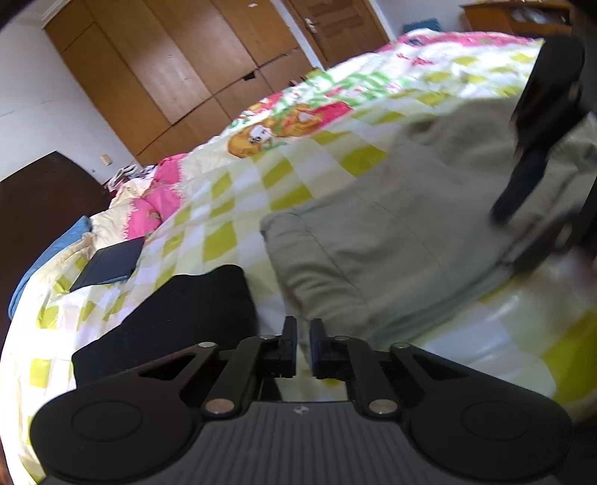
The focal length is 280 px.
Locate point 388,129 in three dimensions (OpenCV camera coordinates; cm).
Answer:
(12.5, -18.5, 35.3)

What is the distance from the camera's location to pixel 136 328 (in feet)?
0.71

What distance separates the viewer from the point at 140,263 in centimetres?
47.6

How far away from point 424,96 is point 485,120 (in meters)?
0.22

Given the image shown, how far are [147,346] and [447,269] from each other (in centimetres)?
23.7

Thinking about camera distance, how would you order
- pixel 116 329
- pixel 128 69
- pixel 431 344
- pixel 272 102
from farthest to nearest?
pixel 128 69, pixel 272 102, pixel 116 329, pixel 431 344

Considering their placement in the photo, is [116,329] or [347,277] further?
[116,329]

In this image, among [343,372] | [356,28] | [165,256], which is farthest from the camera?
[356,28]

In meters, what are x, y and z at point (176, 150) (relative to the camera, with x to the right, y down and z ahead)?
(-1.022, -0.889, 2.004)

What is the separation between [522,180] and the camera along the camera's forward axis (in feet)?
0.38

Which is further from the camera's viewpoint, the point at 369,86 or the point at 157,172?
the point at 157,172

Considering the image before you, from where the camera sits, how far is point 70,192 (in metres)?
0.90

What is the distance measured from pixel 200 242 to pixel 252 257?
0.426 feet

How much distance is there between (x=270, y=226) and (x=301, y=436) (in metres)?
0.23

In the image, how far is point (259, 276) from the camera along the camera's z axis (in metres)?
0.28

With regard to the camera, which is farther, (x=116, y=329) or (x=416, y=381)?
(x=116, y=329)

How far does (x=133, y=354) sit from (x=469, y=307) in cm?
25.7

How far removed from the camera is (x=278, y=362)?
95 millimetres

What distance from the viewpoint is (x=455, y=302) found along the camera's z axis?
157mm

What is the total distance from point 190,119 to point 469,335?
232.1 cm

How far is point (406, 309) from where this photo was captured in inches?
6.44

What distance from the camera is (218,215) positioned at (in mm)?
427

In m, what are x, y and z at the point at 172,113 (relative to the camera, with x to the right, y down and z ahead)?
(-1.016, -1.154, 1.820)
